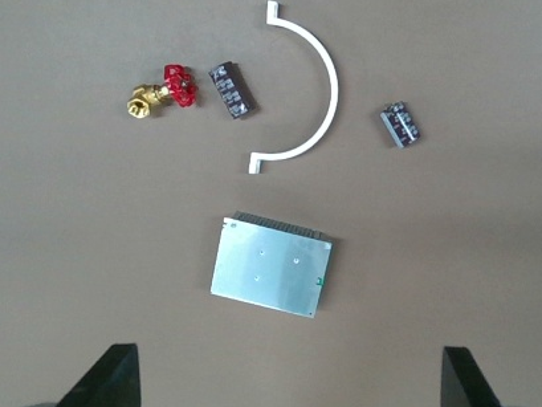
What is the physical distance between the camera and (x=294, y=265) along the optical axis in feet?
2.013

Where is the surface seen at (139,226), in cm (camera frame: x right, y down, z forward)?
(-16.5, 2.8, 67.5)

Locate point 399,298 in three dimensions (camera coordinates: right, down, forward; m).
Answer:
(0.163, 0.120, 0.642)

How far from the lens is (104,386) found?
0.438 ft

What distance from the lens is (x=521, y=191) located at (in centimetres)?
58.7

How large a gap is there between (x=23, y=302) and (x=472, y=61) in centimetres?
65.4

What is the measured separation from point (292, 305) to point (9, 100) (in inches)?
16.99

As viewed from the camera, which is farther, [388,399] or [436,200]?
[388,399]

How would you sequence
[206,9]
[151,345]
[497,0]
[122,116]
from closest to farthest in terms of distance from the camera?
[497,0], [206,9], [122,116], [151,345]

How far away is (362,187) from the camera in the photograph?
61.7 cm

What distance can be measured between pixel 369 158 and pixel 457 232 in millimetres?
142

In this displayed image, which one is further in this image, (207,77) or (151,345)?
(151,345)

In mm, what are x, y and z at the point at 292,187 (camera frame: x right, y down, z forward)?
(27, -20, 631)

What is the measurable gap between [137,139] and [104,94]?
2.63 inches

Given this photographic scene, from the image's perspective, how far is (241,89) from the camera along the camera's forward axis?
1.951 ft

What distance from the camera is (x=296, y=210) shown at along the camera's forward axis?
63.7 cm

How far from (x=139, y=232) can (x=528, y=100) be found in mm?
502

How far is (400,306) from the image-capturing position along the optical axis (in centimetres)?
64.4

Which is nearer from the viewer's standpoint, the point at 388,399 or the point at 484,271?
the point at 484,271

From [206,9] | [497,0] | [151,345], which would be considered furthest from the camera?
[151,345]

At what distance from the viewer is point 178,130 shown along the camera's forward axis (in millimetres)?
638

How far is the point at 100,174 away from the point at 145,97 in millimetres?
126

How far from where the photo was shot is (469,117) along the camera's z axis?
0.578 meters
